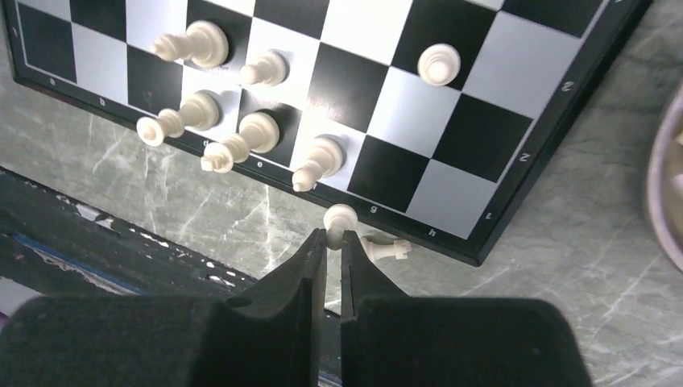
Estimate, in the real 3D scene, the distance from the white pawn at (339, 217) to the white rook at (385, 248). Answer in a sentence.
Answer: A straight line from the white pawn at (339, 217) to the white rook at (385, 248) would be 5.9 centimeters long.
Estimate, in the real 3D scene, the distance from point (158, 66) to point (203, 18). Answer in a sentence.
Answer: A straight line from point (158, 66) to point (203, 18) would be 3.6 centimeters long.
Estimate, in the real 3D scene, the distance from point (574, 309) to point (594, 172). Answer in a sentence.
Answer: A straight line from point (574, 309) to point (594, 172) would be 8.3 centimeters long.
Estimate, in the real 3D scene, the distance from point (620, 90) to point (440, 235). Answer in a sentence.
Answer: A straight line from point (620, 90) to point (440, 235) would be 9.8 centimeters long.
Estimate how far from the lens the white rook at (385, 248) is. Answer in a sentence.
Answer: In this image, the depth of the white rook at (385, 248) is roughly 20.2 centimeters.
Estimate depth: point (203, 18). Answer in a sentence.
Answer: From where the picture was taken, point (203, 18) is about 15.6 centimeters away.
Work out whether point (158, 66) or point (620, 90) is the more distant one. Answer in a sentence.
Answer: Ranking point (158, 66) and point (620, 90) by depth, the farther comes out as point (158, 66).
From where the camera stands, is point (574, 309) or point (594, 172) closer? Answer in a sentence.
Answer: The nearer to the camera, of point (574, 309) and point (594, 172), is point (594, 172).
